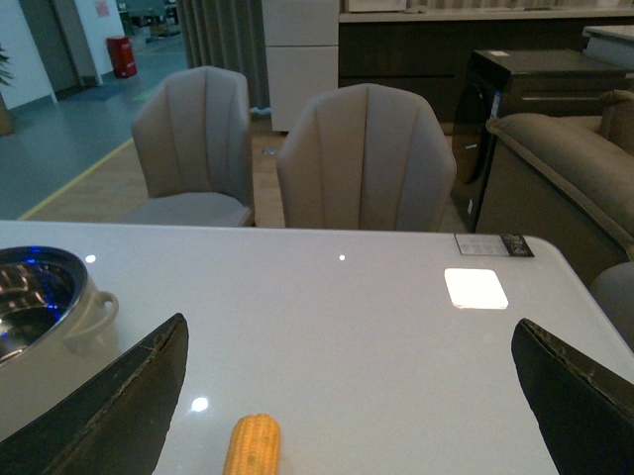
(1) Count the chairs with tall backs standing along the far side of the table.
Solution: Two chairs
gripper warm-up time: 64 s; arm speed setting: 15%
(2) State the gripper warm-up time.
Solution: The gripper warm-up time is 64 s.
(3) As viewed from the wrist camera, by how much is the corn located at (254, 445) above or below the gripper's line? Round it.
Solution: 0.29 metres down.
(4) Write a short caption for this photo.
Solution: A white table in a furnished room
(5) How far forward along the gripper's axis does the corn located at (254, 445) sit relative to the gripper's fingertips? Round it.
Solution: 0.15 metres.
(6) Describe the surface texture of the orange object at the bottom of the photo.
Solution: Bumpy, in rows like kernels
